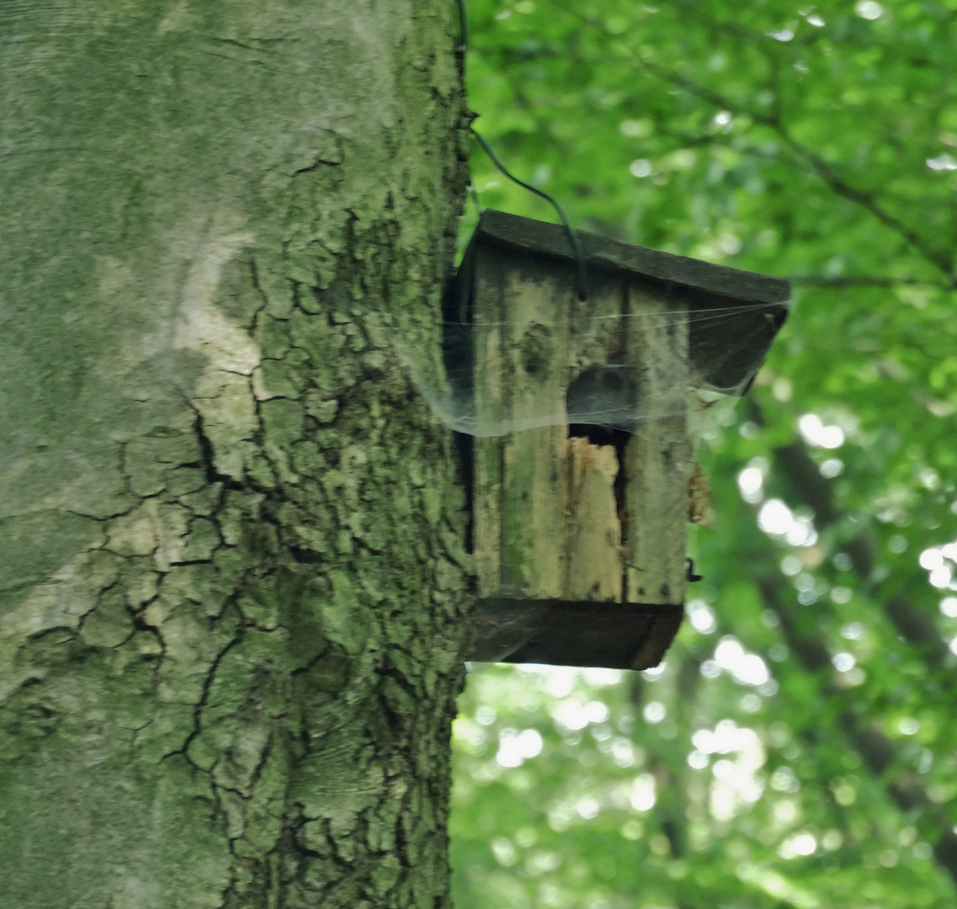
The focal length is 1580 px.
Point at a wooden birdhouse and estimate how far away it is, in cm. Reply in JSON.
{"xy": [587, 433], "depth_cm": 114.6}
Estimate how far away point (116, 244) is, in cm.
88.5
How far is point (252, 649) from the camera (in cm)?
86.1
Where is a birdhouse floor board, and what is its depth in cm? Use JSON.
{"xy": [574, 634], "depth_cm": 112.5}
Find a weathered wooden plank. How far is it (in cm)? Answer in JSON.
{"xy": [657, 453], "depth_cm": 110.8}
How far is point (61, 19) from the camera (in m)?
0.923
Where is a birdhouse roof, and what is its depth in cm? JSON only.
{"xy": [682, 280], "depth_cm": 112.4}
